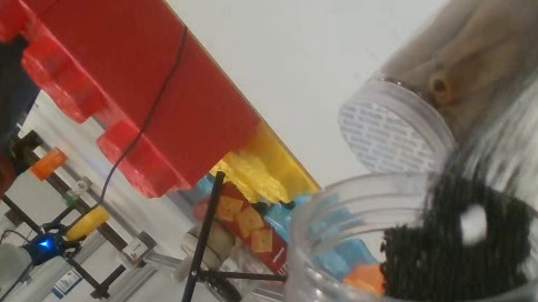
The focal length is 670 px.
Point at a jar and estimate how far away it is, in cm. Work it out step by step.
Position in the image: (449, 81)
Edge pixels: (422, 31), (500, 109)
Size in the image = √((500 − 422)² + (109 − 31)²) = 110 px
True size ≈ 5.5 cm
Depth = focal length × true size / size in the image = 670 × 5.5 / 110 = 33.5 cm
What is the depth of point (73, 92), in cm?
88.8
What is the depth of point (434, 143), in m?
0.309
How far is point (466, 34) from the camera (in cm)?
32.6
